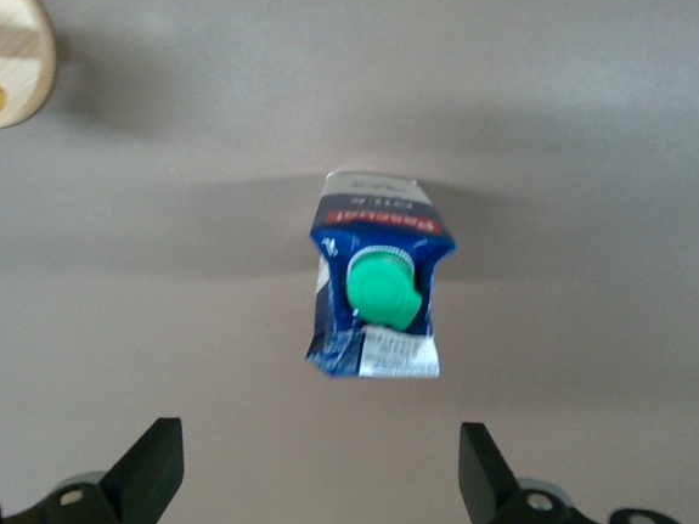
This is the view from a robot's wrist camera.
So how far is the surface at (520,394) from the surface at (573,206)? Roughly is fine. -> 8 in
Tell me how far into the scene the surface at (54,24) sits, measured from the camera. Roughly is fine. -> 14 in
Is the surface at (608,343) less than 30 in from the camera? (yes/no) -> Yes
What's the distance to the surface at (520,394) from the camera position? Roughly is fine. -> 18 in
